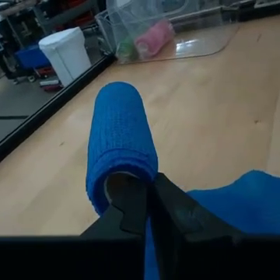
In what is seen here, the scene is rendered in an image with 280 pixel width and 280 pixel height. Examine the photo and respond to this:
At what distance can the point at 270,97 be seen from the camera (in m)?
0.29

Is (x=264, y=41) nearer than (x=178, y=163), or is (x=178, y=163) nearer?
(x=178, y=163)

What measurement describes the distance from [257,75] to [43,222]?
0.32 m

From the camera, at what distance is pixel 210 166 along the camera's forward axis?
23.5 centimetres

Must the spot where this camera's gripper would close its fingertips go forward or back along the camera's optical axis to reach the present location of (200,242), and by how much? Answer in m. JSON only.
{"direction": "back", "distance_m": 0.056}

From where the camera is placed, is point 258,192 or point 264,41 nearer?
point 258,192

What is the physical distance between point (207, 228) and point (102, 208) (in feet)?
0.18

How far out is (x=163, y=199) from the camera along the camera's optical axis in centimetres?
7.9

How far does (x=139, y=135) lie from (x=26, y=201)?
8.37 inches

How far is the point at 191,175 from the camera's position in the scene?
0.764ft

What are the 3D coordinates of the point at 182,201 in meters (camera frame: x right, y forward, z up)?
(0.013, 0.078, -0.019)

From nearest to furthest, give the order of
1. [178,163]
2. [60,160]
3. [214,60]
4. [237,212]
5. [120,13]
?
[237,212], [178,163], [60,160], [214,60], [120,13]

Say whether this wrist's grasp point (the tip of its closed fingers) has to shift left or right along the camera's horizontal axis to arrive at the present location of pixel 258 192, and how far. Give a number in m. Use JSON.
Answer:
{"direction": "right", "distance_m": 0.086}

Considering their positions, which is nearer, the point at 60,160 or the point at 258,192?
the point at 258,192

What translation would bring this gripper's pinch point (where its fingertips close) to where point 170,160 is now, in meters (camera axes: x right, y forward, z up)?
(0.027, 0.147, -0.001)

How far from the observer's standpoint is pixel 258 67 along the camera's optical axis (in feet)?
1.16

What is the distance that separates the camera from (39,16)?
9.873 feet

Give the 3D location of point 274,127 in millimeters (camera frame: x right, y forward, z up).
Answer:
(130, 250, 12)

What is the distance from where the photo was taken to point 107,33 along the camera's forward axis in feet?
1.70

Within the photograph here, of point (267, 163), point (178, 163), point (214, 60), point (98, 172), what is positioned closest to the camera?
point (98, 172)

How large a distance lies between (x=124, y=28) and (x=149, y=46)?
60mm

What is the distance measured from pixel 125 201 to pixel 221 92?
28.8 cm

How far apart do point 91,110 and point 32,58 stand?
9.486ft

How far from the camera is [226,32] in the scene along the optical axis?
1.659ft

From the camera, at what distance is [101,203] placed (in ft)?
0.34

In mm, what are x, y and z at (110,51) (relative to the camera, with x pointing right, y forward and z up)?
(-68, 566, 199)

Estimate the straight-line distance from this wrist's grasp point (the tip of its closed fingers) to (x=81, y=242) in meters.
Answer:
0.08
